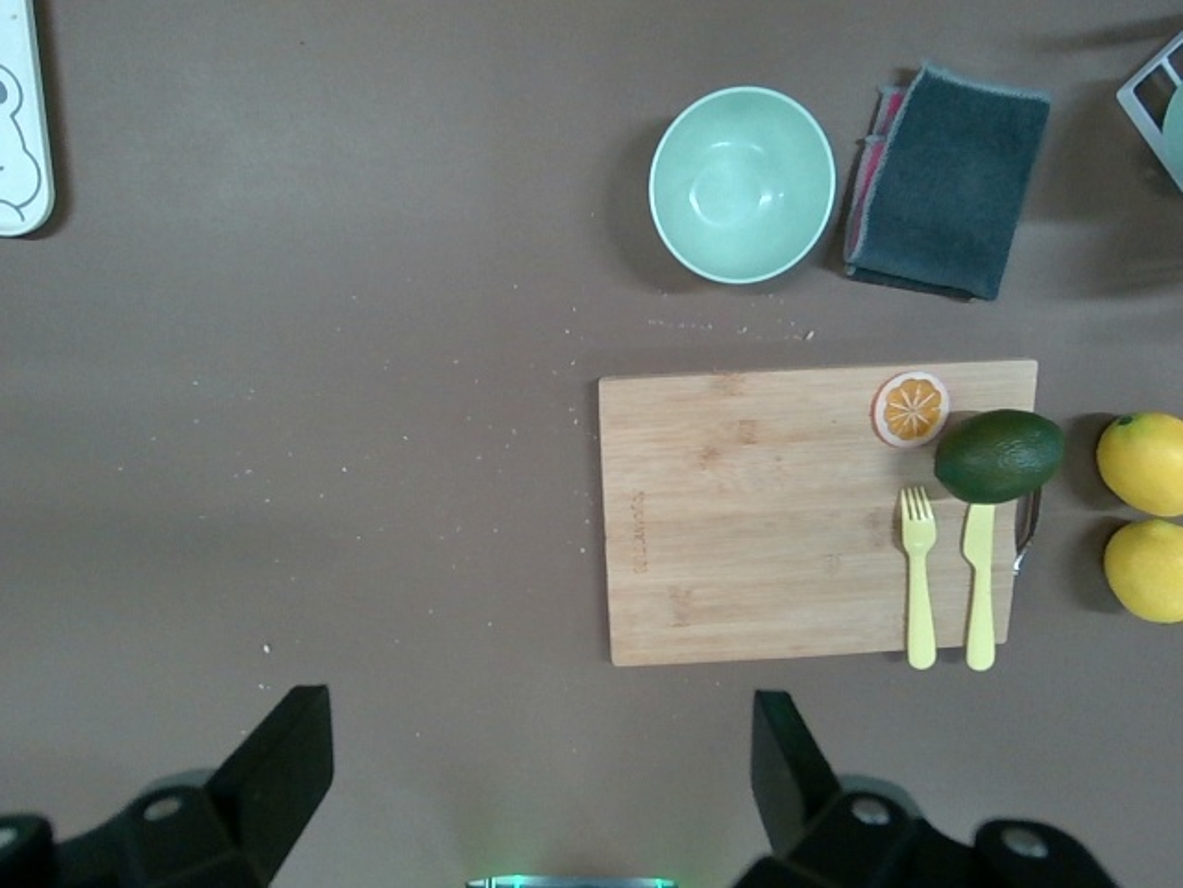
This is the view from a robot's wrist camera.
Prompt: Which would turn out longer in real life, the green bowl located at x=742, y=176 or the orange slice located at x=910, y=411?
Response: green bowl

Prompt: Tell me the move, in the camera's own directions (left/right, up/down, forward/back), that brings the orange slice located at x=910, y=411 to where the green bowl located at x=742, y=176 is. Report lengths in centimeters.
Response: left 13.4, up 16.1 and back 3.9

